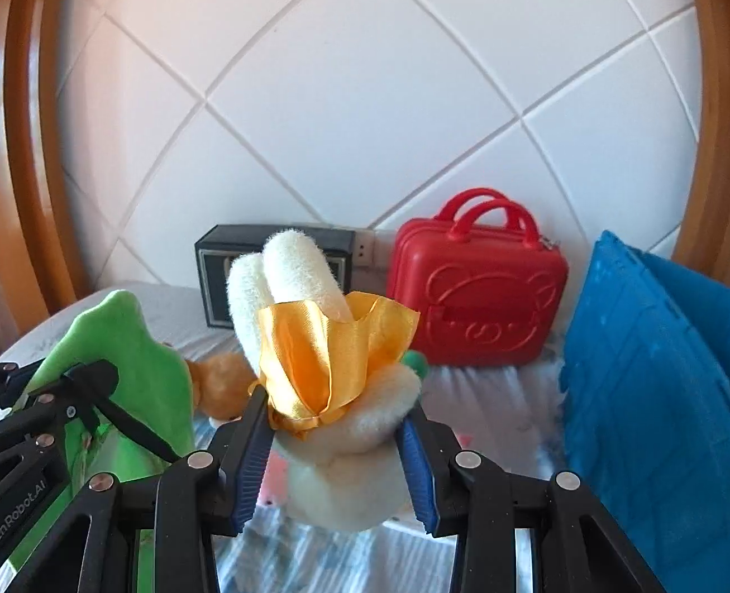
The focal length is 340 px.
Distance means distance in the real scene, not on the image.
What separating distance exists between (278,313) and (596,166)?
0.69 meters

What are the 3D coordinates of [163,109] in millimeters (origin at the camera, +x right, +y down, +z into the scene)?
(-395, -383, 531)

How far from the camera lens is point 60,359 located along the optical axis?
0.334ft

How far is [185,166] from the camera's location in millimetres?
594

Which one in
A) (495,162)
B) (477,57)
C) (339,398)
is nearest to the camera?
(339,398)

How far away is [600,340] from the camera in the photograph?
13.34 inches

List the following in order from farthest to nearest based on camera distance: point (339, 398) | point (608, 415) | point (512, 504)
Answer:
1. point (608, 415)
2. point (339, 398)
3. point (512, 504)

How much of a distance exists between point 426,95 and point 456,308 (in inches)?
14.06

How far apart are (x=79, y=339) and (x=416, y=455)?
144mm

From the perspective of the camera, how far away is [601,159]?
1.677 feet

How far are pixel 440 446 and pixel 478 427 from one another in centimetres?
43.5

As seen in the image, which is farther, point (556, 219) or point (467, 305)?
point (556, 219)

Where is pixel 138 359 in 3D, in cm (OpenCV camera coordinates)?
(-11.7, 3.3, 14.9)

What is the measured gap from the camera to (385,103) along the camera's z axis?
1.706 ft

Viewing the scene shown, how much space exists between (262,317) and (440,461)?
0.06 m

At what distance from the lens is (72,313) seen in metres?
0.60

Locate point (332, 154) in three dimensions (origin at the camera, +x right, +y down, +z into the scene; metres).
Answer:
(-0.055, -0.252, 0.574)

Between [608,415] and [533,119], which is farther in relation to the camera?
[533,119]

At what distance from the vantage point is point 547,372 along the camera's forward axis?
571mm

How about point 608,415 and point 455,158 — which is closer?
point 608,415

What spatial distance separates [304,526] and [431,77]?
673 mm

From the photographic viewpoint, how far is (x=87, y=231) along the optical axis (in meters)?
0.68

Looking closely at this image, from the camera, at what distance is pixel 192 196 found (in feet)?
2.06
